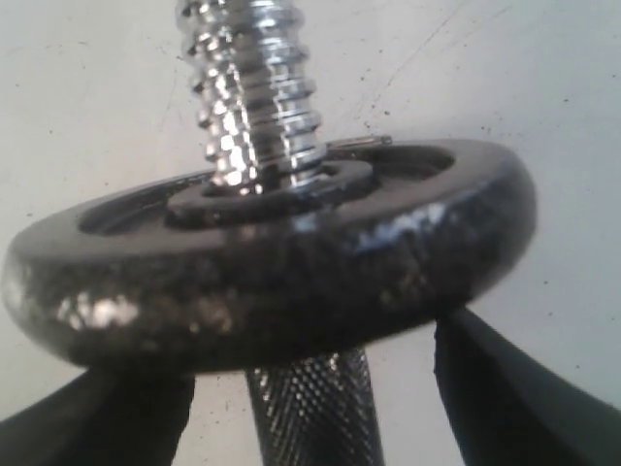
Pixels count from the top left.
Query: Check which of the chrome dumbbell bar @ (310, 407) and the dull grey-black disc @ (271, 281) is farther from the camera. Reply in plain English.
Result: The farther one is the chrome dumbbell bar.
Query: closer one? the spot at pixel (515, 310) / the spot at pixel (321, 446)
Reply in plain English.
Result: The spot at pixel (321, 446) sits closer.
Query: Depth reading at the spot at pixel (473, 28)? Round it. Reply in plain English.
Result: About 5 inches from the camera.
Query: Would the spot at pixel (518, 407) be more than 4 inches from the camera in this shot?
Result: no
Query: In the actual world, the dull grey-black disc @ (271, 281) is how far from the spot at pixel (480, 441)? Round it. Reply in plain English.
Result: Around 3 inches, point to point.
Query: From where this photo was taken, how far away is the spot at pixel (480, 441)? Round it. Reply in plain English.
Result: 4 inches from the camera.
Query: Please give distance of the spot at pixel (518, 407) from the spot at pixel (515, 310). Round it. Reply in plain English.
Result: About 3 inches.
Query: Say the depth of the spot at pixel (223, 105). Round it. Reply in plain English.
Result: About 3 inches from the camera.
